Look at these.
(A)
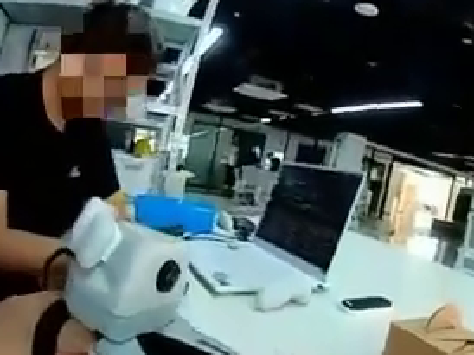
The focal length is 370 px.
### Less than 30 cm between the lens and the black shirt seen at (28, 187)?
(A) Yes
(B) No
(B)

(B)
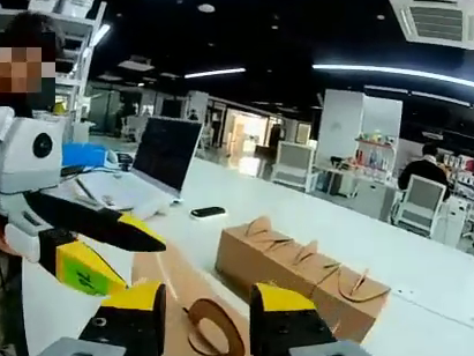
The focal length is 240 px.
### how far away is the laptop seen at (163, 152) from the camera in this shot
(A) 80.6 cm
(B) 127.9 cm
(A)

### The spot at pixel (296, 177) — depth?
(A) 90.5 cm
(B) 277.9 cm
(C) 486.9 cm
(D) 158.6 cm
(B)

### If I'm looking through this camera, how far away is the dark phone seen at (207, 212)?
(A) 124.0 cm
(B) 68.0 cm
(B)

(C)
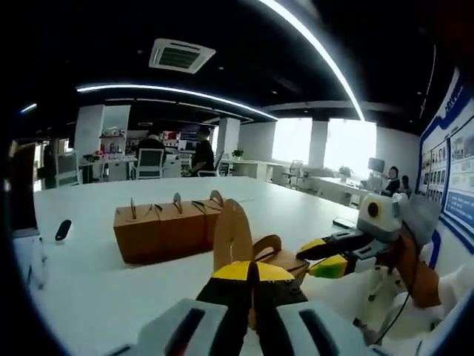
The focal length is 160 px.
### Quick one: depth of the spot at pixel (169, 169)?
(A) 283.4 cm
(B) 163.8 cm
(A)

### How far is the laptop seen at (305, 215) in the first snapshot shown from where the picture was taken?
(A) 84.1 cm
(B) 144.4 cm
(A)

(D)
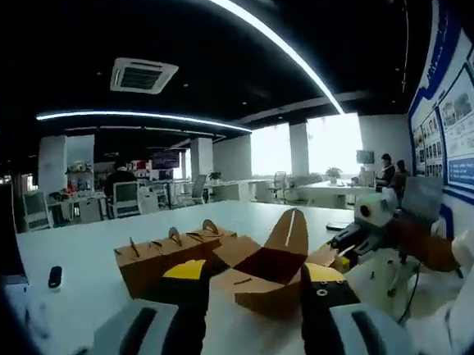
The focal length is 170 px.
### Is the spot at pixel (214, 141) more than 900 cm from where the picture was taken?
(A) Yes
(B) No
(B)

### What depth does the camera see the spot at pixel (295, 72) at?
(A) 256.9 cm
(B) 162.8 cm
(A)

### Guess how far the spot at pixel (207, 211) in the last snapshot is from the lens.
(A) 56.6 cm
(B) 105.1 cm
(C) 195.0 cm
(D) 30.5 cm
(B)

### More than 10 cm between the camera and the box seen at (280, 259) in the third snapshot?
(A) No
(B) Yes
(B)

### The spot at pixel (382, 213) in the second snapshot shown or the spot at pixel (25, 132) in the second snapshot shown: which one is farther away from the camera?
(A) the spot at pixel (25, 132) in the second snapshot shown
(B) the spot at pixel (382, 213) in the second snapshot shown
(B)

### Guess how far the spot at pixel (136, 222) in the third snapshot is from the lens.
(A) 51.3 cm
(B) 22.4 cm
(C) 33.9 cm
(B)

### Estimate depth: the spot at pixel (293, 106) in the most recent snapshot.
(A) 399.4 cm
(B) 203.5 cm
(A)

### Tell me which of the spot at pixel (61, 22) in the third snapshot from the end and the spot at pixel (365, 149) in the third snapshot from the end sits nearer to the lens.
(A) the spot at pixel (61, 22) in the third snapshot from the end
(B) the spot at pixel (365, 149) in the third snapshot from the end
(A)

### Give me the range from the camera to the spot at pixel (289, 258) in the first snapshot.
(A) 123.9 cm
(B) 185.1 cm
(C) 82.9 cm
(C)

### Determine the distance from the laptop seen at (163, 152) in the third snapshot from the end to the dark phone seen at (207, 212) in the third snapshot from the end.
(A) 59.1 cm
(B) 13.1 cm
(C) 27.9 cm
(C)

